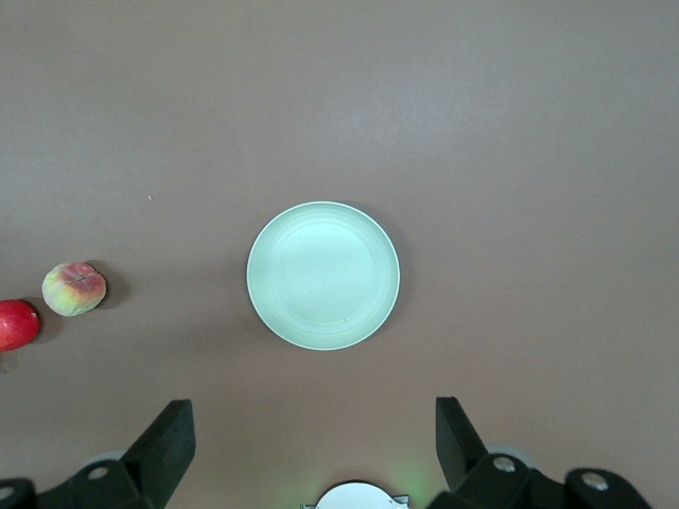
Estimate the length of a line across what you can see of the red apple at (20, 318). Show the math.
Physical span: about 7.0 cm
Edge pixels: (20, 300), (20, 347)
Span in the image = 347 - 300 = 47 px
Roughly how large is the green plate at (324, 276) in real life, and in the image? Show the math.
Physical span: about 22.3 cm
Edge pixels: (247, 275), (399, 275)
Span in the image = 399 - 247 = 152 px
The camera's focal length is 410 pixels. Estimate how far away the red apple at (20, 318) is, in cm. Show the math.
Depth = focal length * physical span / span in the image = 410 * 7.0 / 47 = 61.1 cm
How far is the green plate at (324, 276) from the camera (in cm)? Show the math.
Depth = focal length * physical span / span in the image = 410 * 22.3 / 152 = 60.2 cm
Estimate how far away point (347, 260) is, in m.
0.615
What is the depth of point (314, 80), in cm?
57.6
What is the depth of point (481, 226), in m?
0.611
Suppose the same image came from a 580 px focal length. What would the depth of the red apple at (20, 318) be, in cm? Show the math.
Depth = focal length * physical span / span in the image = 580 * 7.0 / 47 = 86.4 cm
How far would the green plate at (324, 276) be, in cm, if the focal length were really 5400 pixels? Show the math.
Depth = focal length * physical span / span in the image = 5400 * 22.3 / 152 = 792.2 cm
